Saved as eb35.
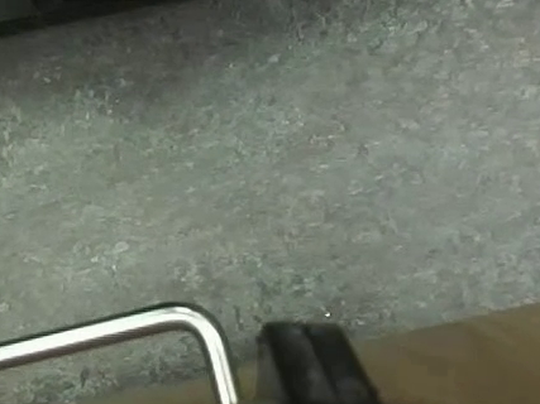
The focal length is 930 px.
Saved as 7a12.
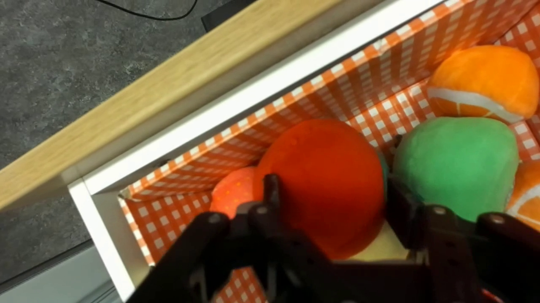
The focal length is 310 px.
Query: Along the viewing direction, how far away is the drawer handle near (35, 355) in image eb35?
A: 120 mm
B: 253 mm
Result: B
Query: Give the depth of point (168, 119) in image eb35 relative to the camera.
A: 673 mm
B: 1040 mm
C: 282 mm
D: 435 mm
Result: B
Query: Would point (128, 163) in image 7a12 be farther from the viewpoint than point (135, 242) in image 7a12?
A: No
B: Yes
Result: A
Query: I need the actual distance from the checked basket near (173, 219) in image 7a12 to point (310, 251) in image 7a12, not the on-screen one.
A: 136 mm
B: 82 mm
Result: A
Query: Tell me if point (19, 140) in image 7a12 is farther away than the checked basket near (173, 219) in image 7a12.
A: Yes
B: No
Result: A
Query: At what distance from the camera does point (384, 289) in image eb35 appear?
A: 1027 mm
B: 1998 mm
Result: A
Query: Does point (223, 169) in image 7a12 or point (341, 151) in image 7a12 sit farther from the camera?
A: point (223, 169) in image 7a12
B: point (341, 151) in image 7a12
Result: A
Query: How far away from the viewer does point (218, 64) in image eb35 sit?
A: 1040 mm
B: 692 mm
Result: A
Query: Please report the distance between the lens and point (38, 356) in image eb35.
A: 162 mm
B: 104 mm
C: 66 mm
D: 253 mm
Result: D
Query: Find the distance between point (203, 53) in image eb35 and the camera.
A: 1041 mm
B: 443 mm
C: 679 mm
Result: A
